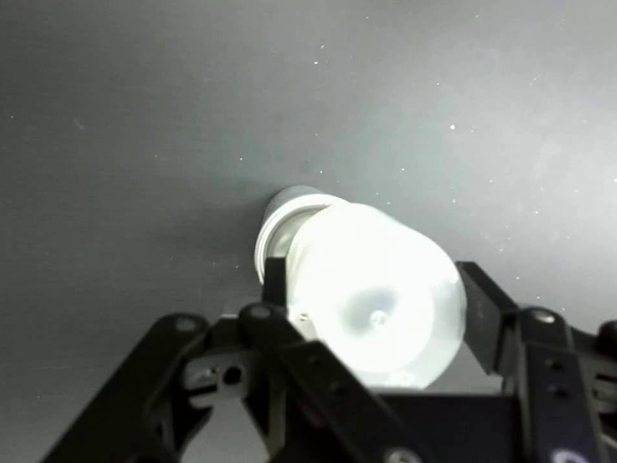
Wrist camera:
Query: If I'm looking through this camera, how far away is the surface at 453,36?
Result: 38.0 cm
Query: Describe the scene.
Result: A black robotic gripper holds a white, translucent rounded object between its jaws. Just behind it is a pale, round-rimmed object. The dark grey surface below is dotted with small white specks.
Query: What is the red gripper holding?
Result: The gripper is black; it holds a white, translucent object.
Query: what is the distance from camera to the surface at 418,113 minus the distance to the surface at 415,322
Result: 22.2 cm
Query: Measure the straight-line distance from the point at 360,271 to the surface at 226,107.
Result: 25.3 cm
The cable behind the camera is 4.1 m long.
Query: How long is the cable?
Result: The cable is 4.1 m long.
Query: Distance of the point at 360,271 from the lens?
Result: 16.4 cm
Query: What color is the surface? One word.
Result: Grey
